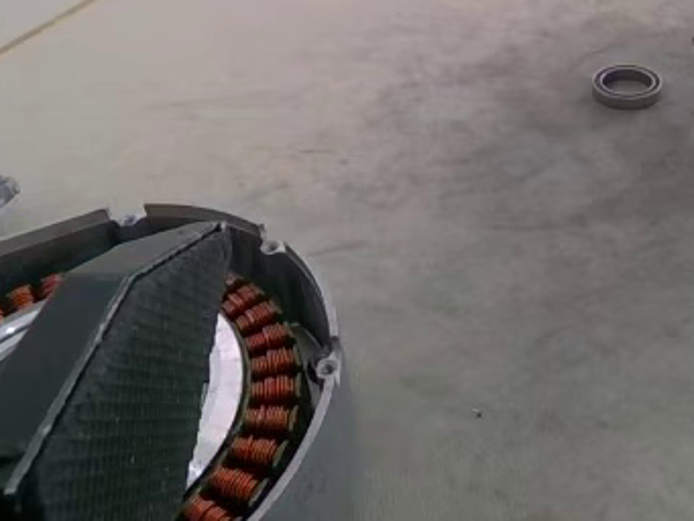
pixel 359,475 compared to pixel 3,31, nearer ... Pixel 359,475
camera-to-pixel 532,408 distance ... 5.8 inches
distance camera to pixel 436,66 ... 9.8 inches
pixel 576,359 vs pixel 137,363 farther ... Pixel 576,359
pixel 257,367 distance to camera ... 5.3 inches
